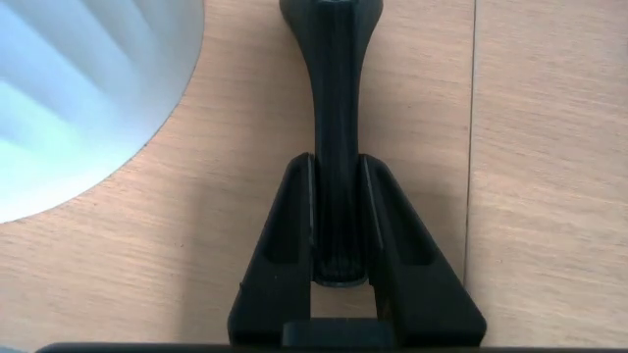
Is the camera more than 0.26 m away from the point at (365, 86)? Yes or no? no
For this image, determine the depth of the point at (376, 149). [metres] 0.135 m
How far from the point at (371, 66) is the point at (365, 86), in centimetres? 1.2 cm
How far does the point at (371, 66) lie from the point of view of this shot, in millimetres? 148 mm
